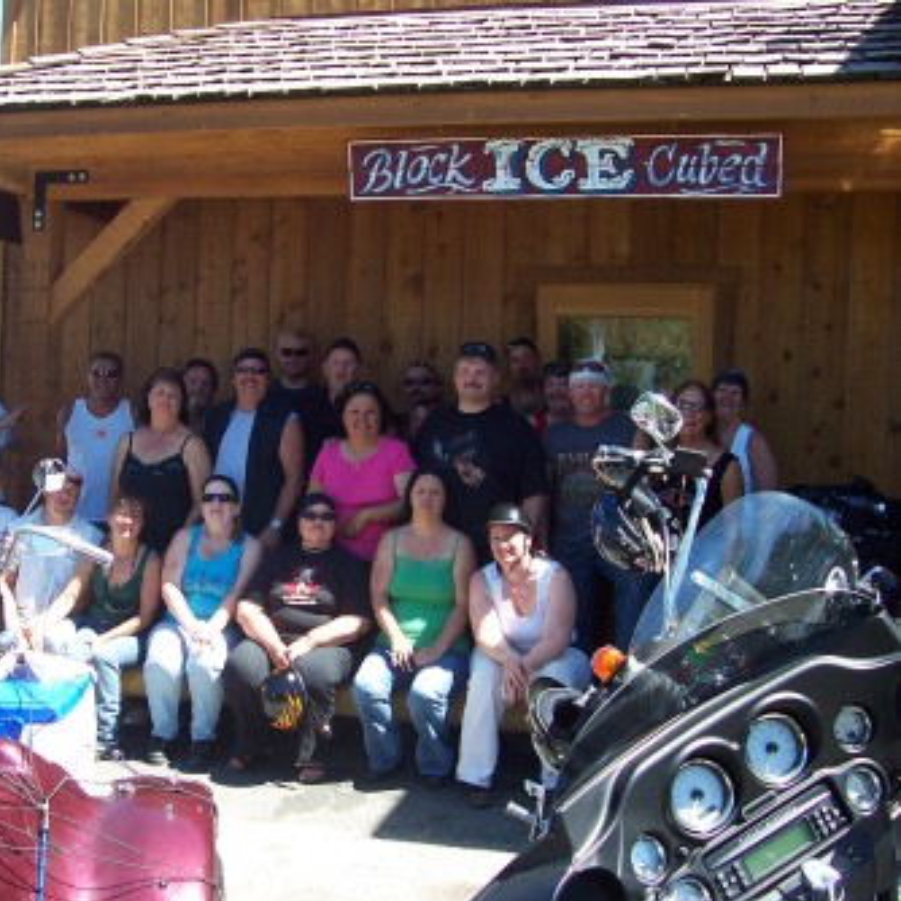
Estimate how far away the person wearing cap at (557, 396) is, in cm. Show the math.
Opposite edges: (558, 361), (555, 424)
True size ~ 30.7 cm
Size in the image = sqrt((558 - 555)**2 + (424 - 361)**2) = 63 px
Focal length ~ 1510 px
Depth = focal length * true size / size in the image = 1510 * 30.7 / 63 = 735.8 cm
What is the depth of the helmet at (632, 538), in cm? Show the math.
Opposite edges: (628, 499), (628, 571)
True size ~ 17.5 cm
Size in the image = 571 - 499 = 72 px
Depth = focal length * true size / size in the image = 1510 * 17.5 / 72 = 367.0 cm
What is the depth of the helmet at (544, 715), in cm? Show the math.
Opposite edges: (562, 684), (543, 772)
True size ~ 21.1 cm
Size in the image = sqrt((562 - 543)**2 + (772 - 684)**2) = 90 px
Depth = focal length * true size / size in the image = 1510 * 21.1 / 90 = 354.0 cm
